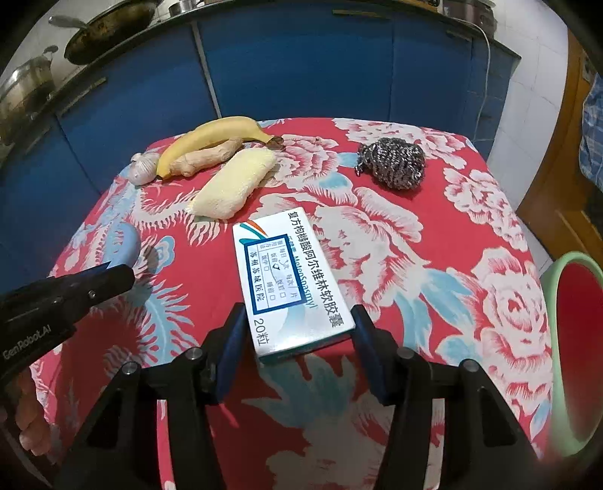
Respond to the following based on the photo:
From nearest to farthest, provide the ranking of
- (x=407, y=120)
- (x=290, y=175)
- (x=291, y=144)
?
1. (x=290, y=175)
2. (x=291, y=144)
3. (x=407, y=120)

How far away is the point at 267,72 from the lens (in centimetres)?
39.4

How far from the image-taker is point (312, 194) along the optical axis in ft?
0.63

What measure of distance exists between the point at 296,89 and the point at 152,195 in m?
0.41

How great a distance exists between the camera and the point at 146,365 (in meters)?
0.12

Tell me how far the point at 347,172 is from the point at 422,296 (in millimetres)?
132

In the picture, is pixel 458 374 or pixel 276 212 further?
pixel 276 212

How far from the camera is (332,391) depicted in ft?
0.33

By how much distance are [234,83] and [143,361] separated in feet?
1.69

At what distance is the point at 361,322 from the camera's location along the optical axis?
0.10 metres

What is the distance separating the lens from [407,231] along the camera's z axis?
15.8 cm

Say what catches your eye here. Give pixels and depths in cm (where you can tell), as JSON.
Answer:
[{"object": "red flowered tablecloth", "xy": [395, 233], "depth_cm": 15.7}, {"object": "green-rimmed red basin", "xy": [577, 339]}, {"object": "banana", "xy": [211, 138], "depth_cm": 25.5}]

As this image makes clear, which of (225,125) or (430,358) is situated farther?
(225,125)

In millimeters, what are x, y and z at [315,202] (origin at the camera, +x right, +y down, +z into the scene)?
(12, -38, 185)

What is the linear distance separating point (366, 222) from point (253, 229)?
82 millimetres

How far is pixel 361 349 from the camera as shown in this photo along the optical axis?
94 mm

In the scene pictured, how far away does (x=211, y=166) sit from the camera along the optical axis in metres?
0.24

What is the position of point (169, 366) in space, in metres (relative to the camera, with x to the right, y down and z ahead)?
(-0.047, 0.042, 0.065)
